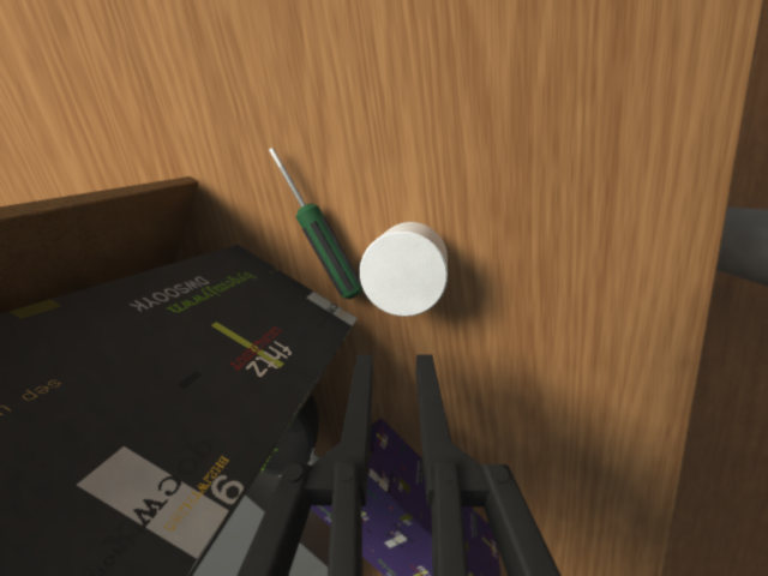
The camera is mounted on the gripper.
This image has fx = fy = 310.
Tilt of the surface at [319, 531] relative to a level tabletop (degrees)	90
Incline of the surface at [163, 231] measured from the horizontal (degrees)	78
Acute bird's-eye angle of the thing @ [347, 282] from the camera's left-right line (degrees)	62
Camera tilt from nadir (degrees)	22
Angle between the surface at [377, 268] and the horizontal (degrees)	0
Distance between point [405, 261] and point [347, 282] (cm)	4
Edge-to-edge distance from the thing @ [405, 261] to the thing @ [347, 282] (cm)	1
